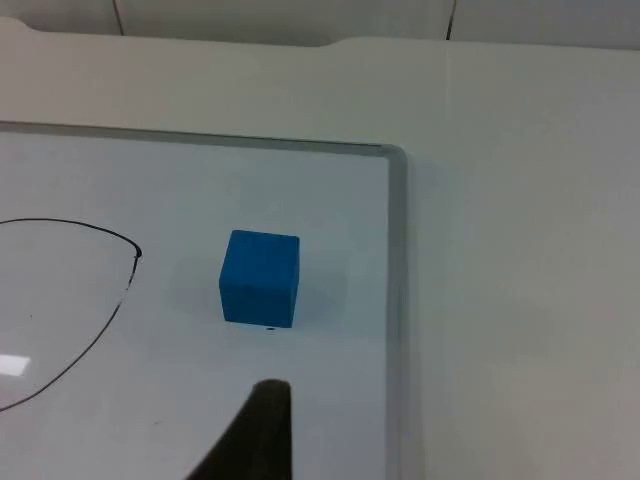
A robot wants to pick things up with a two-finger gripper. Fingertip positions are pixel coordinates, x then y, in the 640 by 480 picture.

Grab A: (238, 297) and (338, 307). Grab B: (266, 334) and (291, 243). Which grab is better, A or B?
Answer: B

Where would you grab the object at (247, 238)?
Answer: [[215, 278], [312, 289]]

